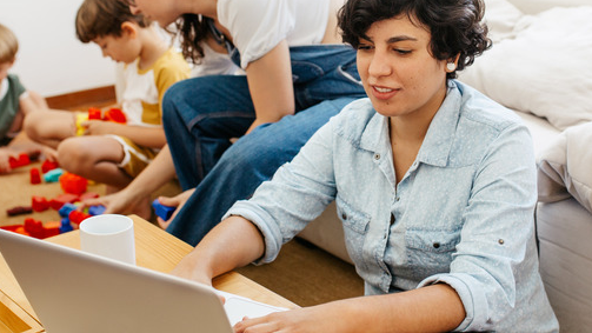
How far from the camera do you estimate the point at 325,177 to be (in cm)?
137

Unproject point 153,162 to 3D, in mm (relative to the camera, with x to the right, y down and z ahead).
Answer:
(-406, -11, 2295)

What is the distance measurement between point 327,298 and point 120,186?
3.06ft

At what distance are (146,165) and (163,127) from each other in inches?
9.3

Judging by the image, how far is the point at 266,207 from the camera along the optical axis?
4.36 feet

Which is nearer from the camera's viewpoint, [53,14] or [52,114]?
[52,114]

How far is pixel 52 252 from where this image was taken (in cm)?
92

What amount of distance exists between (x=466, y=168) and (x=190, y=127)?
42.6 inches

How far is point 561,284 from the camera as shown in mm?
1554

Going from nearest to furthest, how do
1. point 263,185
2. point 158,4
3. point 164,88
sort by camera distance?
point 263,185
point 158,4
point 164,88

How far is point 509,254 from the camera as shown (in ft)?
3.68

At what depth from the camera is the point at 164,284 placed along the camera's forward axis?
83cm

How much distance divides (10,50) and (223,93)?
129cm

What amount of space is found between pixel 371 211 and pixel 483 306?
0.98ft

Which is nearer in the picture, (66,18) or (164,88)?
(164,88)

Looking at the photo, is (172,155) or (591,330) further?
(172,155)

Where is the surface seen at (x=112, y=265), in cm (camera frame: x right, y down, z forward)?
(-19, 10, 86)

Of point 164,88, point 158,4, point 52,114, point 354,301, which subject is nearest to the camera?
point 354,301

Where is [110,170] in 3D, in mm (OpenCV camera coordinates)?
(-575, 10, 2497)

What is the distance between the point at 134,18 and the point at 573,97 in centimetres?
134

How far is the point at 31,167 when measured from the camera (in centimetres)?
305

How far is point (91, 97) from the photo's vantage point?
154 inches

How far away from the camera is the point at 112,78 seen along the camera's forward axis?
4003mm
